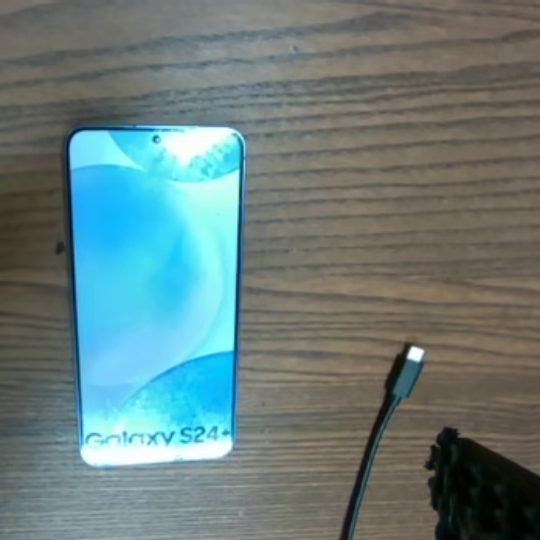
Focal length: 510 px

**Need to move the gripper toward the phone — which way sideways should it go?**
left

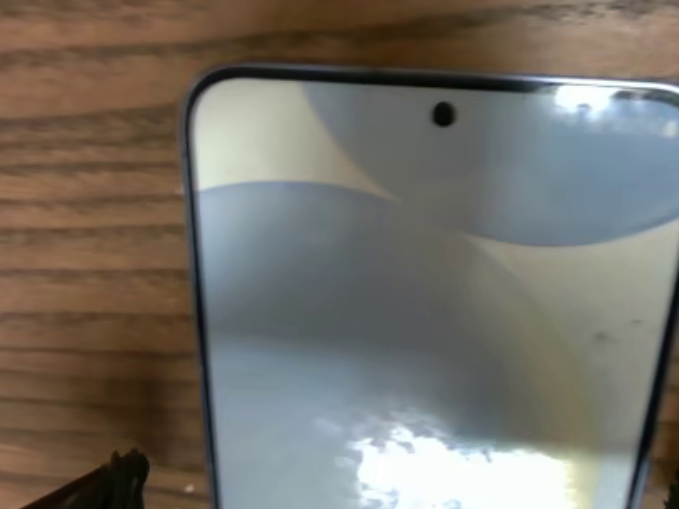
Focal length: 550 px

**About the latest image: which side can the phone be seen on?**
right

